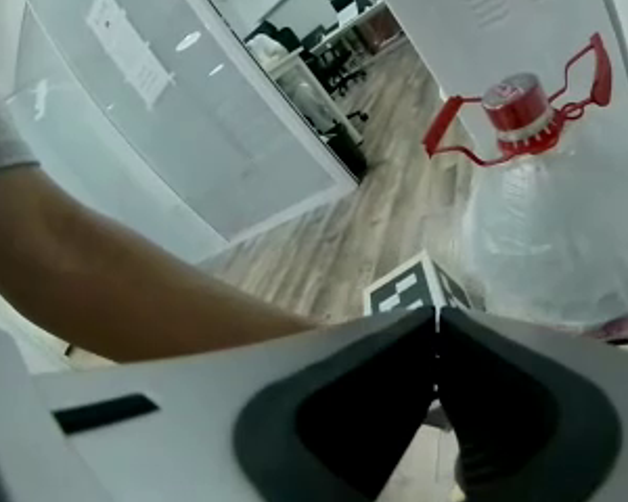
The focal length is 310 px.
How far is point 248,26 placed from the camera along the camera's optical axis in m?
4.258

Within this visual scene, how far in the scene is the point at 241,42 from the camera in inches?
50.39

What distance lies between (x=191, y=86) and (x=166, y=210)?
4.228ft

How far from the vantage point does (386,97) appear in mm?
2456

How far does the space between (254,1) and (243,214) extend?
3.750 m

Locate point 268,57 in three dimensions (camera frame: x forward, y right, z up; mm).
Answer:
(1822, -357, 1170)

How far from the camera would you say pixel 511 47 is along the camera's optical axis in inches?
11.97

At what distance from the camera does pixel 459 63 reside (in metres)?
0.358

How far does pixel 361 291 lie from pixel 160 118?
1594 millimetres

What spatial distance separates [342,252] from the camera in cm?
136.2

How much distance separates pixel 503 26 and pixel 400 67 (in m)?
3.174

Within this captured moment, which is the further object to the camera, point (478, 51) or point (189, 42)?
point (189, 42)

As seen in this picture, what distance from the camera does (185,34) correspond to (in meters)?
1.340

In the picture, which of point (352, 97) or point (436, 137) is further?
point (352, 97)

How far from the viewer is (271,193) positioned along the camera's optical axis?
1967mm

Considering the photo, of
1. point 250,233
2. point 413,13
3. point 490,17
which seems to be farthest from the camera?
point 250,233

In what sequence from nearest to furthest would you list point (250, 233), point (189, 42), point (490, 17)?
point (490, 17)
point (189, 42)
point (250, 233)

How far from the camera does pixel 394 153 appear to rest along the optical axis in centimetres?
160.1

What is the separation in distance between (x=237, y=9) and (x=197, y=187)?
3703mm

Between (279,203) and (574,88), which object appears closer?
(574,88)

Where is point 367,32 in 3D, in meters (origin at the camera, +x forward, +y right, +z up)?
(3.725, 0.556, 3.012)

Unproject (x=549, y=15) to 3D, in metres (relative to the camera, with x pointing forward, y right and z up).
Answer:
(0.247, 0.283, 0.295)

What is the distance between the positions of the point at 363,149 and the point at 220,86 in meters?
0.959
